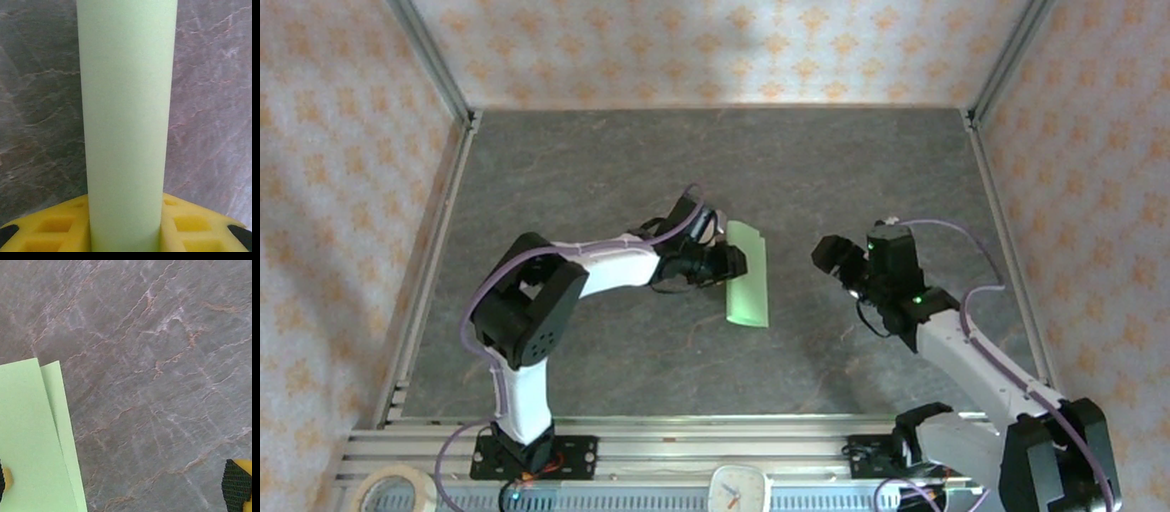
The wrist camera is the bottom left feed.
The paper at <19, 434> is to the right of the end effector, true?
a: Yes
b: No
b: No
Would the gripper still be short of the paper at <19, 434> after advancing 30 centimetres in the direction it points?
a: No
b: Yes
a: No
